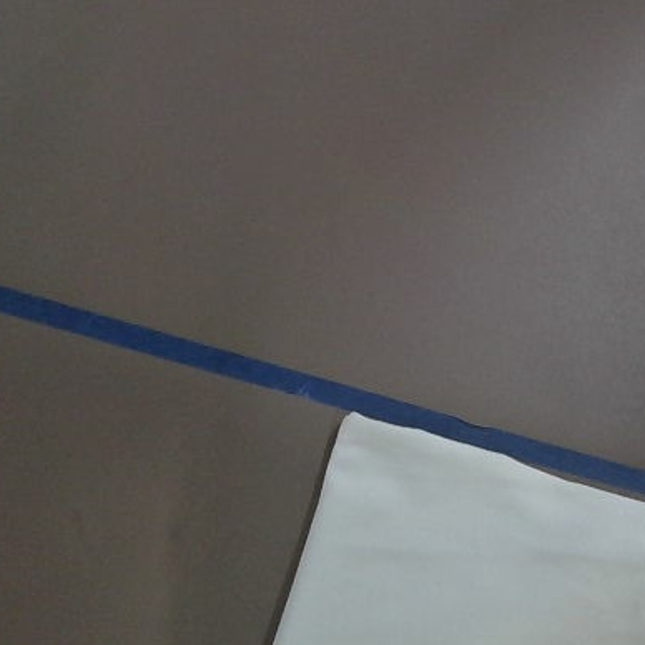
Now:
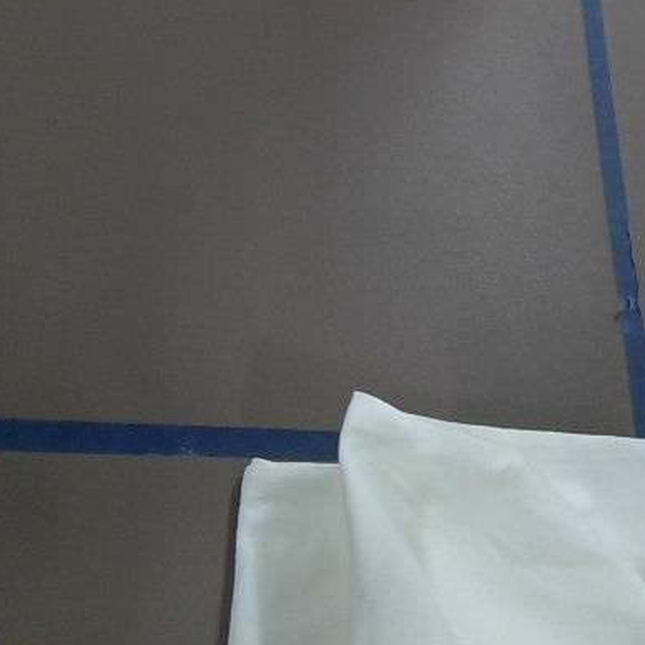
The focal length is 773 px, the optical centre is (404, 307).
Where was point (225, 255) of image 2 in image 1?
[362, 249]
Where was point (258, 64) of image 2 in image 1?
[417, 105]
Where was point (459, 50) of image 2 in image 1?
[584, 123]
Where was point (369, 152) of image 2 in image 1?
[493, 191]
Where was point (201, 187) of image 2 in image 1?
[354, 193]
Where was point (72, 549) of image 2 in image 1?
[204, 445]
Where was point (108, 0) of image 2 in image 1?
[312, 36]
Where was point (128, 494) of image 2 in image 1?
[253, 415]
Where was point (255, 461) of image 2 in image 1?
[353, 413]
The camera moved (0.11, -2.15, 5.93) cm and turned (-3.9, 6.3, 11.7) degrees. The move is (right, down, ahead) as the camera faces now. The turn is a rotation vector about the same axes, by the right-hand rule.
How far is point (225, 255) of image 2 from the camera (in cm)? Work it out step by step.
Same point in image 1: (362, 249)
Lens distortion: small
With the camera's turn undone = (362, 249) rotated by (3.9, -6.3, -11.7) degrees = (259, 214)
Parallax in y = 214 - 255 = -41 px
Pixels from centre = 214 - 307 = -93 px
Depth = (focal length * move down - pixels from centre * move ahead) / parallax = (773 * (-2.15) - (-93) * 5.93) / (-41) = (-1661.95 - (-551.49)) / (-41) = -1110.46 / (-41) = 27.1 cm
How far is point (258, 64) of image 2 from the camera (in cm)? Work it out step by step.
Same point in image 1: (417, 105)
Lens distortion: small
With the camera's turn undone = (417, 105) rotated by (3.9, -6.3, -11.7) degrees = (284, 57)
Parallax in x = 284 - 258 = 26 px
Pixels from centre = 284 - 404 = -120 px
Depth = (focal length * move right - pixels from centre * move ahead) / parallax = (773 * 0.11 - (-120) * 5.93) / 26 = (85.03 - (-711.6)) / 26 = 796.63 / 26 = 30.6 cm
